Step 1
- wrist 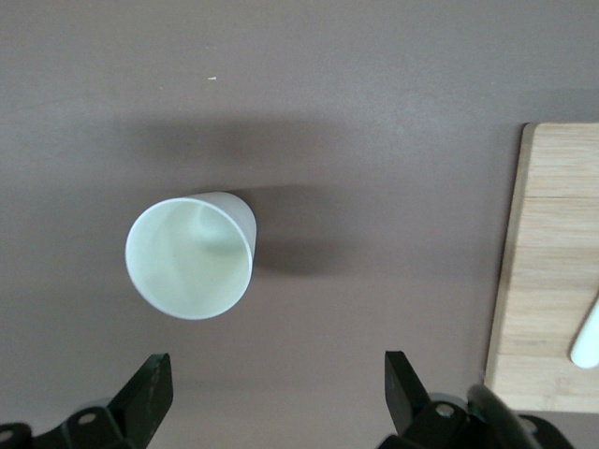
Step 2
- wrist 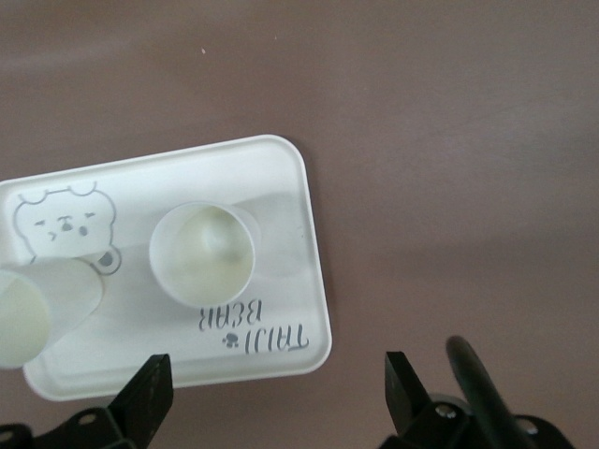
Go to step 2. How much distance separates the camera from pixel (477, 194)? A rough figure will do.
approximately 318 mm
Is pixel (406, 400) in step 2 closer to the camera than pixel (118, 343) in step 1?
yep
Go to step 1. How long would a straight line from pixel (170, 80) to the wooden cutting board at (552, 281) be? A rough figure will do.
approximately 324 mm
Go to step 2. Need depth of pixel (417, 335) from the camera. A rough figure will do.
approximately 339 mm
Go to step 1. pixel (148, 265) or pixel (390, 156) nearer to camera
pixel (148, 265)
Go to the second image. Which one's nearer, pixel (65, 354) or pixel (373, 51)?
pixel (373, 51)
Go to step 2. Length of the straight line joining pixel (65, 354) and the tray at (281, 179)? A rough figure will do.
approximately 284 mm
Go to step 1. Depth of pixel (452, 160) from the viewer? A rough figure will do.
approximately 268 mm
